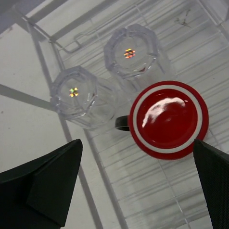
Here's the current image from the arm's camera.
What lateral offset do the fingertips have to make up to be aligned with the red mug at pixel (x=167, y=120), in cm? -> Right 3.2 centimeters.
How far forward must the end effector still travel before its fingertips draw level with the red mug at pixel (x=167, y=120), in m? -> Approximately 0.039 meters.
